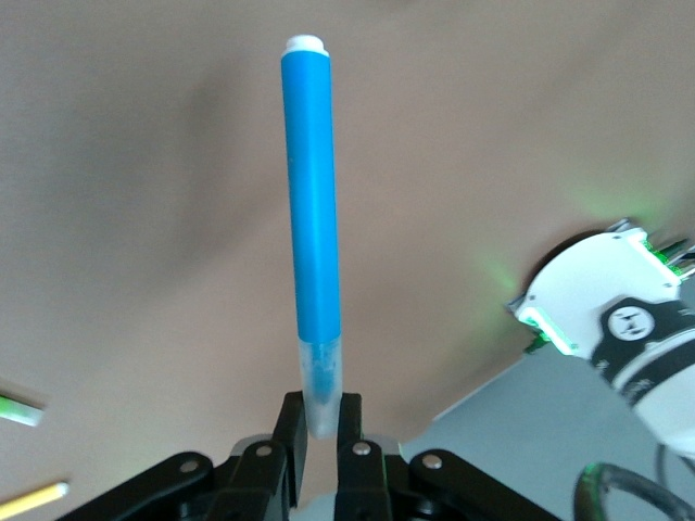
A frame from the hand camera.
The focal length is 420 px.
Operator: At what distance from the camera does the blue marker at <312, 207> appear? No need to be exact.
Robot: It's about 13 cm away.
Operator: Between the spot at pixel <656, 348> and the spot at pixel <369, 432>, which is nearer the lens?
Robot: Looks like the spot at pixel <656, 348>.
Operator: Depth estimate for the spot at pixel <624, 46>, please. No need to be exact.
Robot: It's about 35 cm away.
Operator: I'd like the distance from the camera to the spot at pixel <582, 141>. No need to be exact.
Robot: Somewhere near 41 cm.
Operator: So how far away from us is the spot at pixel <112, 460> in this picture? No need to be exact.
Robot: Estimated at 52 cm.
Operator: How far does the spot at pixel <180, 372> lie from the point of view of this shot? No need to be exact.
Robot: Around 45 cm.
